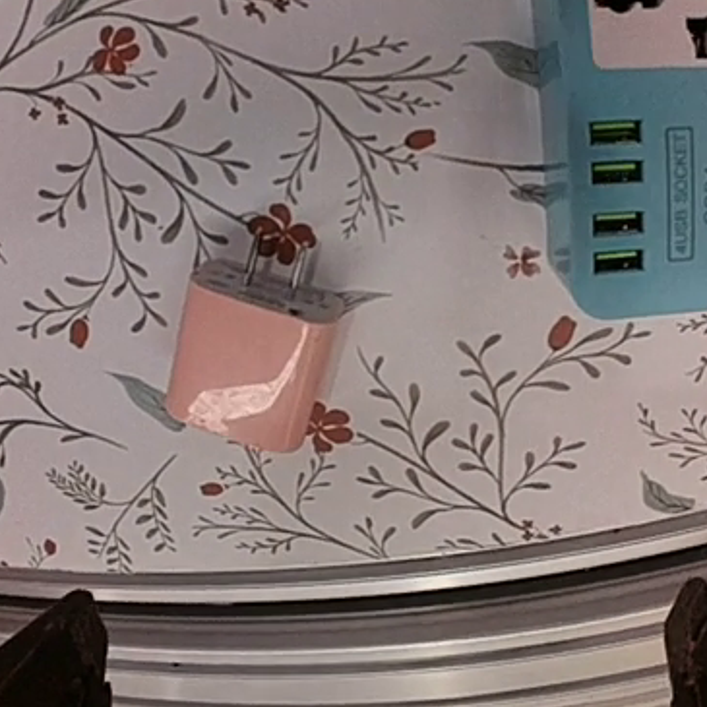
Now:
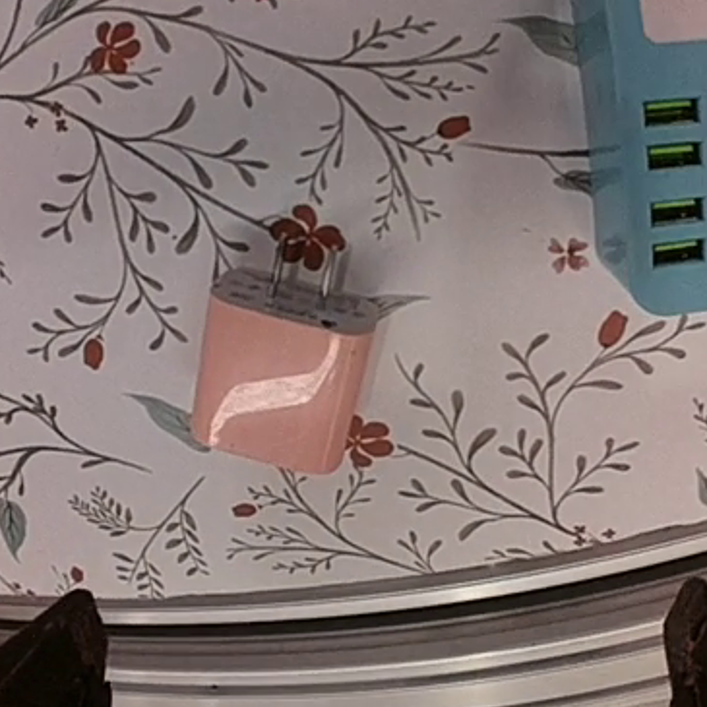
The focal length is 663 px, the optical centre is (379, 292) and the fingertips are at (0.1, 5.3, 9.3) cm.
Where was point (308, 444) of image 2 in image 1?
[273, 427]
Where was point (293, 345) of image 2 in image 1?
[262, 332]
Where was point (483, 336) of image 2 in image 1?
[440, 333]
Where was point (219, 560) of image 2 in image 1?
[186, 537]
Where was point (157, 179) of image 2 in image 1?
[148, 173]
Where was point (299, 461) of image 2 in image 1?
[264, 443]
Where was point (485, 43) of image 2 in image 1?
[452, 63]
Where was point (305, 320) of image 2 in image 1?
[274, 308]
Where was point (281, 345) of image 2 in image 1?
[252, 332]
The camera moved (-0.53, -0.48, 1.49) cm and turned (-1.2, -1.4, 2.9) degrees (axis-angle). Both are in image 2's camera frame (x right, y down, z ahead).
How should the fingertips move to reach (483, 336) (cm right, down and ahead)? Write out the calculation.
Same point in image 1: (440, 333)
Lens distortion: small
Without the rotation = (440, 333) rotated by (1.2, 1.4, -2.9) degrees = (458, 316)
Shift in x = 458 - 483 = -25 px
Pixels from centre = 458 - 379 = 79 px
Depth = (focal length × move right - pixels from centre × move ahead) / shift = (663 × (-0.53) - 79 × 1.49) / (-25) = (-351.39 - 117.71) / (-25) = -469.1 / (-25) = 18.8 cm
Right of the camera = (x - centre x) × depth / focal length = (483 - 379) × 18.8 / 663 = 2.9 cm
Down from the camera = (y - centre y) × depth / focal length = (336 - 292) × 18.8 / 663 = 1.2 cm
From the fingertips = (right, down, depth) - fingertips = (2.9, 1.2, 18.8) - (0.1, 5.3, 9.3) = (2.8, -4.1, 9.5) cm
Between the fingers? no
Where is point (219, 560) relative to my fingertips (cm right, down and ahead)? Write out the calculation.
Same point in image 1: (186, 537)
Lens distortion: large, but it has little effect on this depth
Without the rotation = (186, 537) rotated by (1.2, 1.4, -2.9) degrees = (217, 529)
Shift in y = 529 - 560 = -31 px
Pixels from centre = 529 - 292 = 237 px
Depth = (focal length × move down - pixels from centre × move ahead) / shift = (663 × (-0.48) - 237 × 1.49) / (-31) = (-318.24 - 353.13) / (-31) = -671.37 / (-31) = 21.7 cm
Right of the camera ≈ -5.6 cm
Down from the camera ≈ 9.5 cm
From the fingertips = (right, down, depth) - fingertips = (-5.6, 9.5, 21.7) - (0.1, 5.3, 9.3) = (-5.7, 4.2, 12.4) cm
Between the fingers? no
